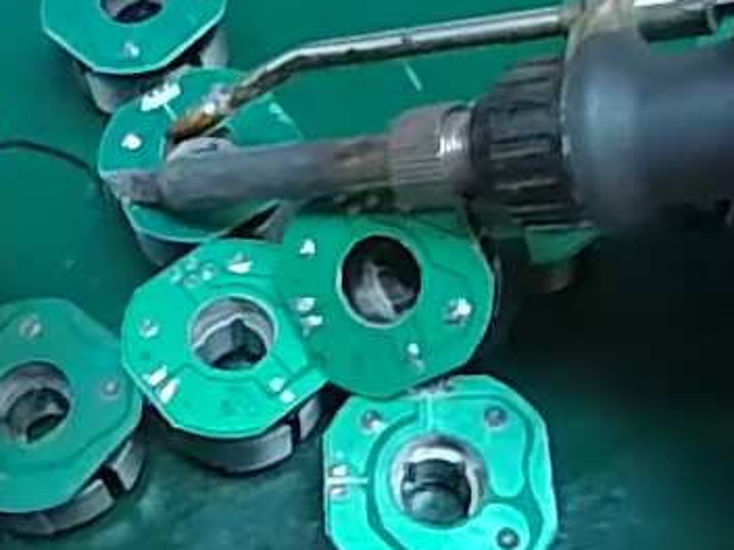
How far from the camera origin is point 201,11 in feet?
0.66

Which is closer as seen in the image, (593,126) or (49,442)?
(593,126)

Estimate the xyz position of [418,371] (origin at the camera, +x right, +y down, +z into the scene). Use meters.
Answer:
(0.007, 0.013, 0.162)

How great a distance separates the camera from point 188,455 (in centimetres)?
18.6

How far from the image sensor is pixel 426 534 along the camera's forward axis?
0.16 m

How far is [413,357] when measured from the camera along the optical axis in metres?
0.16

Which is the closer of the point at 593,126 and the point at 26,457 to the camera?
the point at 593,126

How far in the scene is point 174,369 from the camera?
0.553 feet

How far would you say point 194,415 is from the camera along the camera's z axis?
0.17 meters

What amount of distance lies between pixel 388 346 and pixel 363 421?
0.01 m

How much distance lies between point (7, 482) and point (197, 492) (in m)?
0.03

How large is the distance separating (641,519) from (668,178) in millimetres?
72

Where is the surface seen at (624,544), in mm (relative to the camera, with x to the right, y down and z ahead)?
(37, 39, 178)

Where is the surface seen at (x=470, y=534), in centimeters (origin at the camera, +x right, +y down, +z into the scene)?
(1.3, 3.4, 15.8)

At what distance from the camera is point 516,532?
0.16 metres

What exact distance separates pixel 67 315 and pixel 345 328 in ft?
0.14

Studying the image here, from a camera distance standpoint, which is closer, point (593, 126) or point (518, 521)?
point (593, 126)

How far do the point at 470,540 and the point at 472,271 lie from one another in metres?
0.04

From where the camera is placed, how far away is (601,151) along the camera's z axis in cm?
12.6

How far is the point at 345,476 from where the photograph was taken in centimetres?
16.2
